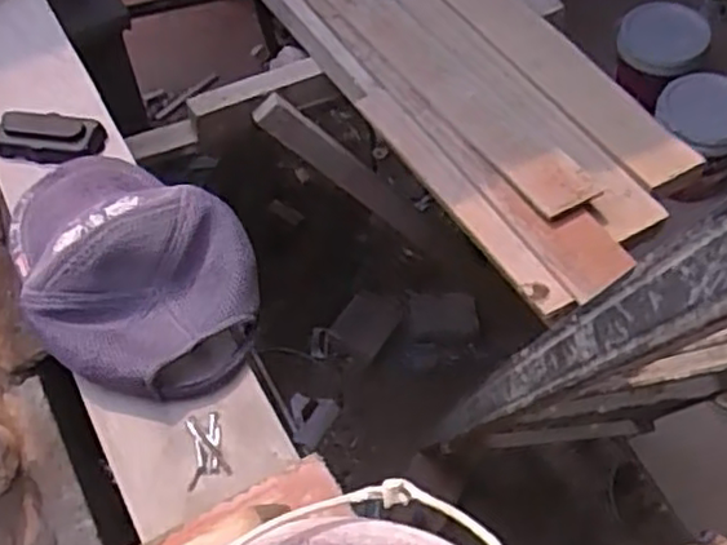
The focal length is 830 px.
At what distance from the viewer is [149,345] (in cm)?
64.3

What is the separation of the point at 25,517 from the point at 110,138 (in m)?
1.942

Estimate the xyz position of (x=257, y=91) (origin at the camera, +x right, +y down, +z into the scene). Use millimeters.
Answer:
(-172, -295, 1345)

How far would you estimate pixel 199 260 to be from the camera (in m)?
0.684

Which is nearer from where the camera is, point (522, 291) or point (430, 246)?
point (522, 291)

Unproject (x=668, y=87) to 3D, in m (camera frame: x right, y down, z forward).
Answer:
(0.876, -0.534, 2.445)

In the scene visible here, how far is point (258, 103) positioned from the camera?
1.333m

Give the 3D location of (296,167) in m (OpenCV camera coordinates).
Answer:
(-0.208, -0.326, 2.570)

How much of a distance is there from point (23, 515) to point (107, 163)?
77.52 inches

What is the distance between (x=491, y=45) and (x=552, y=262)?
0.426 meters

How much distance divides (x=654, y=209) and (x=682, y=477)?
1.435m

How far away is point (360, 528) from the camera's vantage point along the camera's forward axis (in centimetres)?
43.8

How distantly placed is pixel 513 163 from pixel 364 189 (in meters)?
0.458

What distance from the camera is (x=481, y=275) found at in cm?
235.9

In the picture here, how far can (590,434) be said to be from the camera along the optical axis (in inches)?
73.71

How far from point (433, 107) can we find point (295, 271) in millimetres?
1330

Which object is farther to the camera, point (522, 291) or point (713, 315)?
point (522, 291)

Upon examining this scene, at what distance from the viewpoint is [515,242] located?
42.72 inches

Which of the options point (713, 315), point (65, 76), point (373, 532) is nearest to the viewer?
point (373, 532)

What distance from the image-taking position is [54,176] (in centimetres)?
75.3

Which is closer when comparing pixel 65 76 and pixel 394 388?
pixel 65 76

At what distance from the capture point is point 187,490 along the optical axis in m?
0.608

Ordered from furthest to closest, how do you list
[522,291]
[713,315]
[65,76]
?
1. [522,291]
2. [65,76]
3. [713,315]
